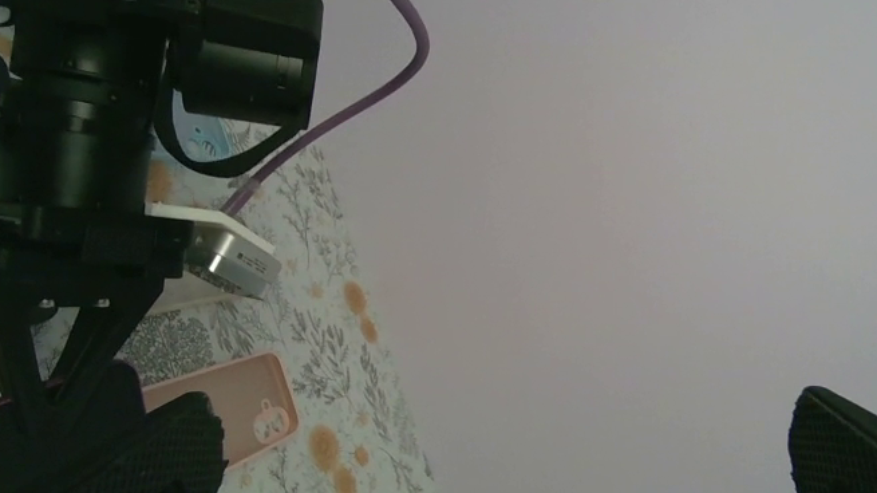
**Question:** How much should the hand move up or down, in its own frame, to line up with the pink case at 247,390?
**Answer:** The gripper should go 250 mm down.

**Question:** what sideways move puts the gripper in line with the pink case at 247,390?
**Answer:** Should be 214 mm to the left.

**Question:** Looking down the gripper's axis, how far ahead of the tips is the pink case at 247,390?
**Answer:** Approximately 283 mm.

